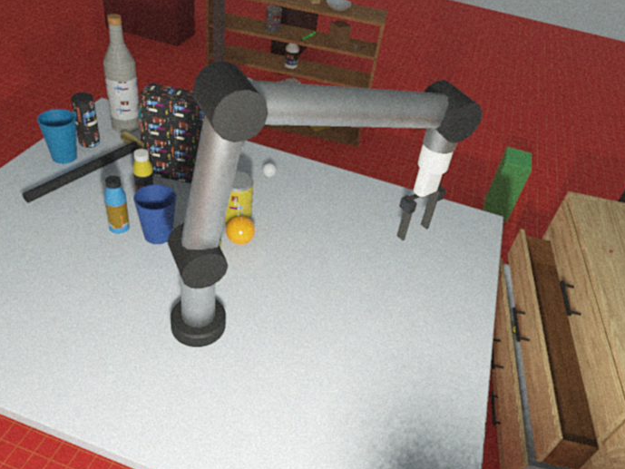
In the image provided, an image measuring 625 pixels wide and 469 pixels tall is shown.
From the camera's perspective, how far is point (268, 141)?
2.878 meters

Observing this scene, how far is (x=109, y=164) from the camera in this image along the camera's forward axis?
1355 mm

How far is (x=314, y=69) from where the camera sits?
9.192 ft

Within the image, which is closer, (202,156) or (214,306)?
(202,156)

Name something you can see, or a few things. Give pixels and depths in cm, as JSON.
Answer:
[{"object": "box", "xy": [170, 131], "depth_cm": 124.8}, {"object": "cup", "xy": [60, 135], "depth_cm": 127.2}, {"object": "bottle", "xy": [121, 80], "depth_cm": 136.6}, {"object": "hammer", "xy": [85, 168], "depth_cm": 129.6}]

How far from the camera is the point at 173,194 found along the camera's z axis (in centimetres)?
114.1

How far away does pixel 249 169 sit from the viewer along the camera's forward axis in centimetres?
141.6

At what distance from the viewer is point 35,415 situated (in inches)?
33.77

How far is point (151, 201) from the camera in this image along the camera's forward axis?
3.832 ft

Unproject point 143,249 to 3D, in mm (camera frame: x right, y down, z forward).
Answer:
(-358, 33, 1153)

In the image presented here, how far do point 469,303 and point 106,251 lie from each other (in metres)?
0.775

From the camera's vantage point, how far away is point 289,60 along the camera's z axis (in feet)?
9.017

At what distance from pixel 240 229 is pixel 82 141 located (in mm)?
535

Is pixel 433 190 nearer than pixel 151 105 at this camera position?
Yes

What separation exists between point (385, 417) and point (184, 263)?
430mm

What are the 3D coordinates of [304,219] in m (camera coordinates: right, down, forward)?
(-0.019, -0.037, 1.295)

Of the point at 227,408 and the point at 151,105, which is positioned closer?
the point at 227,408

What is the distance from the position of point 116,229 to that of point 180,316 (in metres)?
0.299
